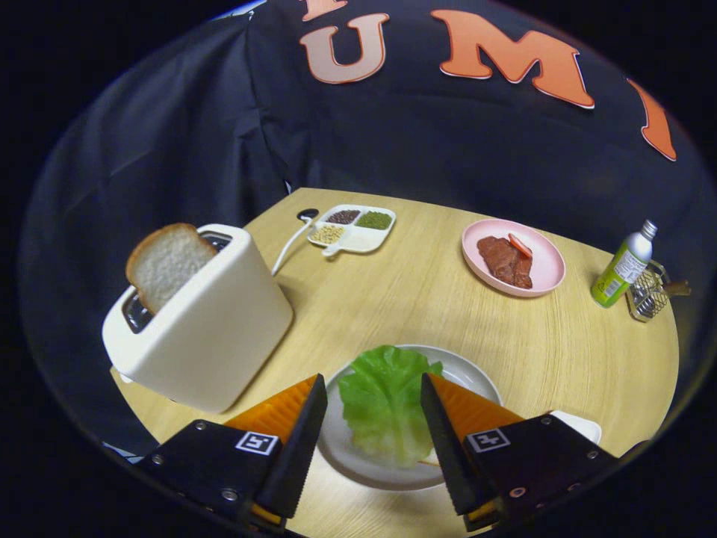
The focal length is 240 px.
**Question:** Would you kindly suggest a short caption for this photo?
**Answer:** Robot gripper over a breakfast table

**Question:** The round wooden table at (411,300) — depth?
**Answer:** 34.7 cm.

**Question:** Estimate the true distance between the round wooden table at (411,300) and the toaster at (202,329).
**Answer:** 27.4 cm.

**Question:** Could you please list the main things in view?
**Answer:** Toaster, bread, lettuce, plate, divided dish, pink bowl, meat, green bottle, grater, gripper, letters

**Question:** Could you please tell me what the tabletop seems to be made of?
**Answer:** Light-coloured wood

